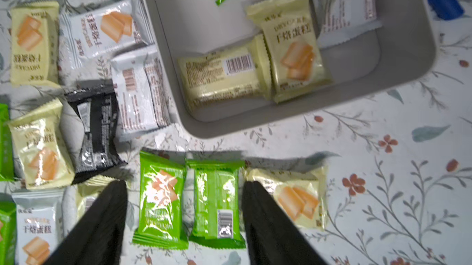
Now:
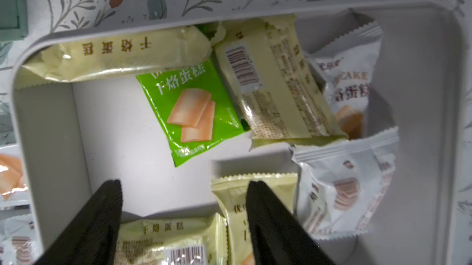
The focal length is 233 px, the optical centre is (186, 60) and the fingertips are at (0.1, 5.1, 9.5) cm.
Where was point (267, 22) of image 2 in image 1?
out of view
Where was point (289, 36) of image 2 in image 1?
out of view
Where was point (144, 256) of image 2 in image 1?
[208, 66]
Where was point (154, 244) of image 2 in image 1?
[214, 58]
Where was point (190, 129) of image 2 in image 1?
out of view
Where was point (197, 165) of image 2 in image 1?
[236, 5]
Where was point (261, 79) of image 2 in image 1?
out of view
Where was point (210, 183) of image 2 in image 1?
[246, 10]
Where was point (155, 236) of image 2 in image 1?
[213, 56]
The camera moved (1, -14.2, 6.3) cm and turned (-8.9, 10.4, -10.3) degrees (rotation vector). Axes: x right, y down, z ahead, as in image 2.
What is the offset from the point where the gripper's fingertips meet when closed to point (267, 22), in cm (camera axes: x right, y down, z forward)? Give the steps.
Same point in image 1: out of view, so can't triangulate
Estimated depth ≈ 10.9 cm
Right of the camera = (x - centre x) × depth / focal length = (267 - 186) × 10.9 / 233 = 3.8 cm
Down from the camera = (y - centre y) × depth / focal length = (22 - 60) × 10.9 / 233 = -1.8 cm
From the fingertips = (right, down, depth) - fingertips = (3.8, -1.8, 10.9) - (0.1, 5.1, 9.5) = (3.7, -6.9, 1.4) cm
Is that point where the fingertips would close? no
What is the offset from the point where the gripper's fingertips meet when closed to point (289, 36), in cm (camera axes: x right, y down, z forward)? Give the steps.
Same point in image 1: out of view, so can't triangulate
Estimated depth ≈ 11.1 cm
Right of the camera = (x - centre x) × depth / focal length = (289 - 186) × 11.1 / 233 = 4.9 cm
Down from the camera = (y - centre y) × depth / focal length = (36 - 60) × 11.1 / 233 = -1.1 cm
From the fingertips = (right, down, depth) - fingertips = (4.9, -1.1, 11.1) - (0.1, 5.1, 9.5) = (4.8, -6.2, 1.6) cm
Is that point where the fingertips would close? no
